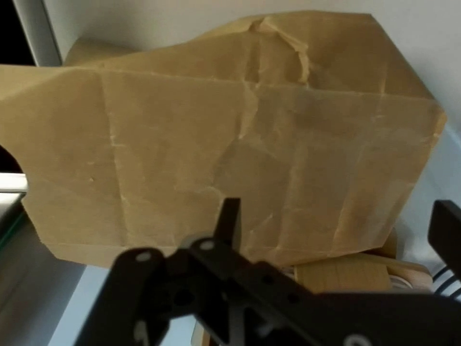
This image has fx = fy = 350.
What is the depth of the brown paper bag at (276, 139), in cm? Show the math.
True size ~ 24.0 cm
Endpoints: (28, 185), (441, 109)
Size in pixels = sqrt((441 - 28)**2 + (185 - 109)**2) = 420 px
Distance = focal length * true size / size in pixels = 350 * 24.0 / 420 = 20.0 cm
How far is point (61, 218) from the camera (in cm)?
22.9
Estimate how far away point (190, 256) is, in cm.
11.1
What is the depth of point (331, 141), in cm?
20.4
